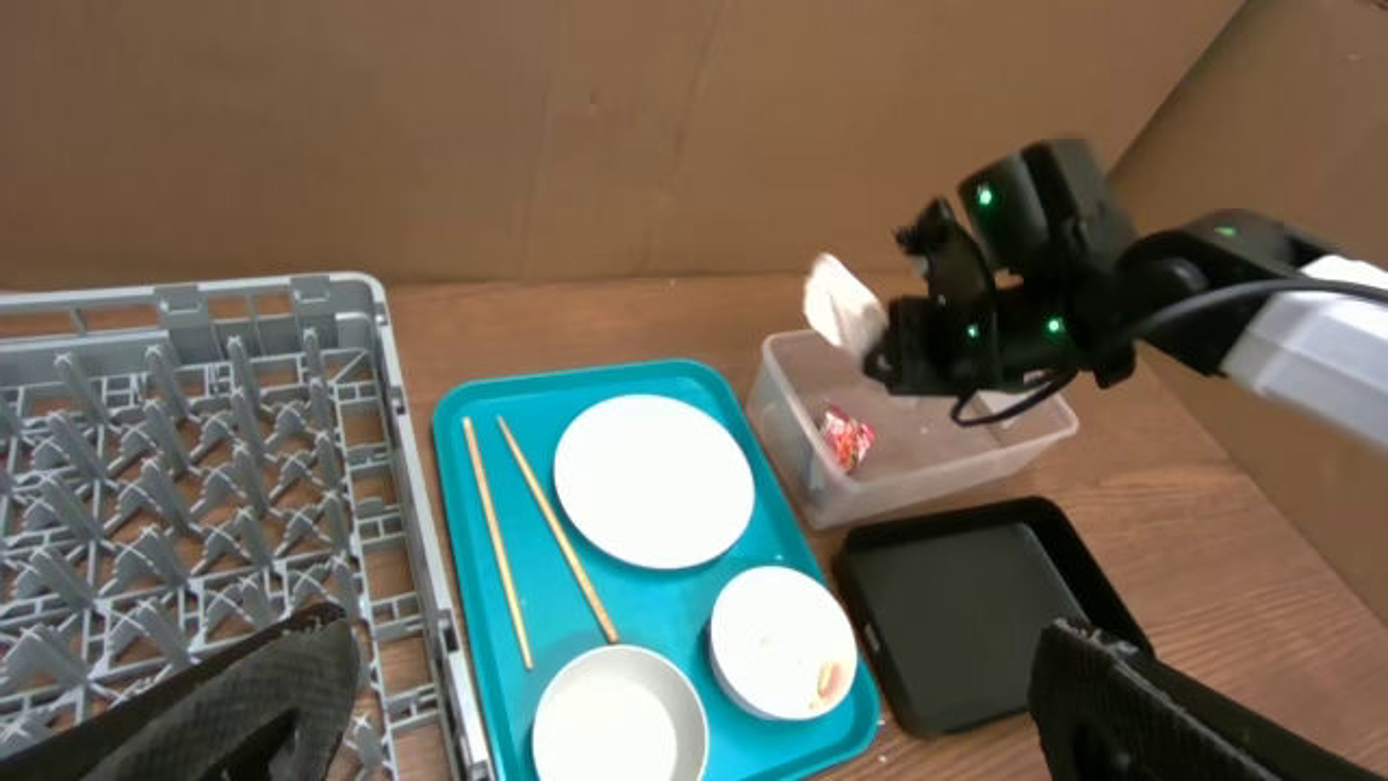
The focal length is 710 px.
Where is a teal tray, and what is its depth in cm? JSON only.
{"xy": [658, 604], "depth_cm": 59.0}
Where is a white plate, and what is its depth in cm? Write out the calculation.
Pixel: (653, 474)
Endpoints: (556, 481), (753, 481)
Span in the image = 753 - 556 = 197 px
Actual span ~ 18.5 cm
Depth = focal length * actual span / span in the image = 710 * 18.5 / 197 = 66.7 cm
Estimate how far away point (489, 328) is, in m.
0.739
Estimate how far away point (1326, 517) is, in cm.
85.7
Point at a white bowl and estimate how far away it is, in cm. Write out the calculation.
Pixel: (619, 714)
Endpoints: (536, 712), (703, 712)
Span in the image = 703 - 536 = 167 px
Actual span ~ 11.6 cm
Depth = focal length * actual span / span in the image = 710 * 11.6 / 167 = 49.3 cm
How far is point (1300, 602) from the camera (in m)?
0.800
